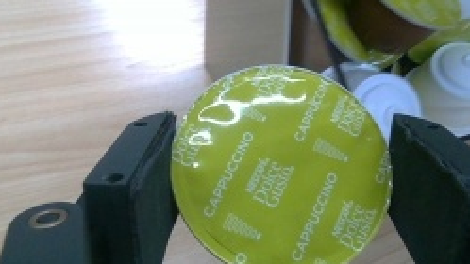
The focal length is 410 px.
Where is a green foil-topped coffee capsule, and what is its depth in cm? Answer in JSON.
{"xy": [280, 165], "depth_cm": 8.6}
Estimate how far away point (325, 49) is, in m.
0.161
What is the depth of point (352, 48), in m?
0.190
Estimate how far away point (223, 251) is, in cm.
8.1
